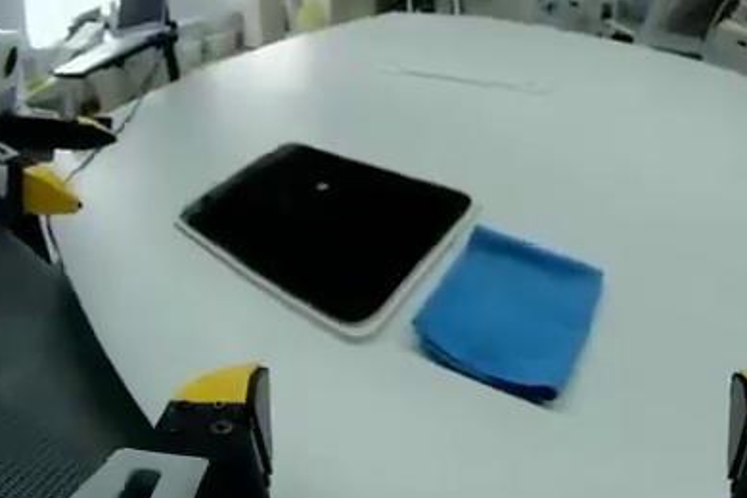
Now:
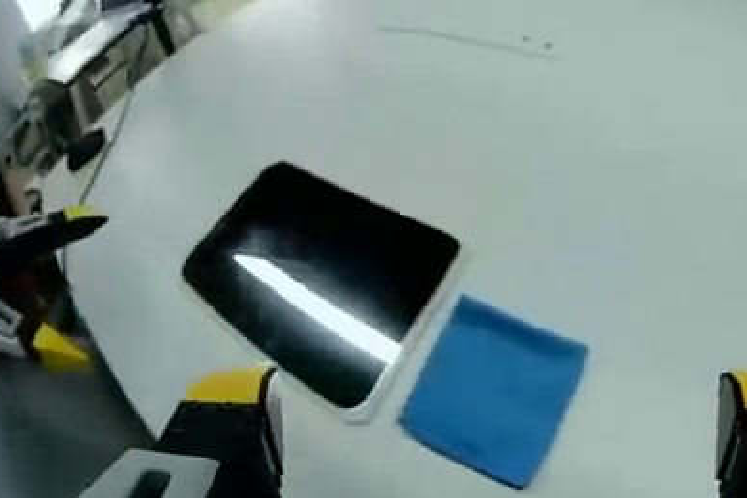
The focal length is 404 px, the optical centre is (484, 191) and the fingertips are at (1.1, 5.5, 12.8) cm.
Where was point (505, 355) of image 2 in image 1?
[523, 277]
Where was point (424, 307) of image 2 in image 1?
[435, 245]
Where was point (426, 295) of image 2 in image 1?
[437, 237]
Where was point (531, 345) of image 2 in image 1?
[550, 269]
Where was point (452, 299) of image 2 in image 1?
[465, 237]
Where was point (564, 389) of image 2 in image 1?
[585, 305]
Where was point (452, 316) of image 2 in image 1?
[467, 247]
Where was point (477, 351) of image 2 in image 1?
[494, 273]
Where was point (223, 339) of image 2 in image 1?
[218, 269]
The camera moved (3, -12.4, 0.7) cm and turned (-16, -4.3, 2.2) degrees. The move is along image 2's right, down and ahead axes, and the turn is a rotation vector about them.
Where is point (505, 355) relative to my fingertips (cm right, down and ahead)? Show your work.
Same point in image 1: (523, 277)
Lens distortion: small
With the camera's turn undone = (523, 277) rotated by (16, 4.3, -2.2) degrees = (554, 161)
Shift in y = 161 - 355 = -194 px
Pixels from centre = 161 - 191 = -30 px
Depth = (focal length × move down - pixels from centre × move ahead) / shift = (404 × (-12.4) - (-30) × 0.7) / (-194) = (-5009.6 - (-21)) / (-194) = -4988.6 / (-194) = 25.7 cm
Right of the camera ≈ 1.4 cm
Down from the camera ≈ 11.1 cm
From the fingertips = (right, down, depth) - fingertips = (1.4, 11.1, 25.7) - (1.1, 5.5, 12.8) = (0.3, 5.6, 12.9) cm
Between the fingers? no
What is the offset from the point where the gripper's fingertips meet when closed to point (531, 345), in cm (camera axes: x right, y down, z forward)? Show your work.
Same point in image 1: (550, 269)
Lens distortion: small
With the camera's turn undone = (550, 269) rotated by (16, 4.3, -2.2) degrees = (581, 152)
Shift in y = 152 - 345 = -193 px
Pixels from centre = 152 - 191 = -39 px
Depth = (focal length × move down - pixels from centre × move ahead) / shift = (404 × (-12.4) - (-39) × 0.7) / (-193) = (-5009.6 - (-27.3)) / (-193) = -4982.3 / (-193) = 25.8 cm
Right of the camera ≈ 3.2 cm
Down from the camera ≈ 10.5 cm
From the fingertips = (right, down, depth) - fingertips = (3.2, 10.5, 25.8) - (1.1, 5.5, 12.8) = (2.1, 5.0, 13.0) cm
Between the fingers? no
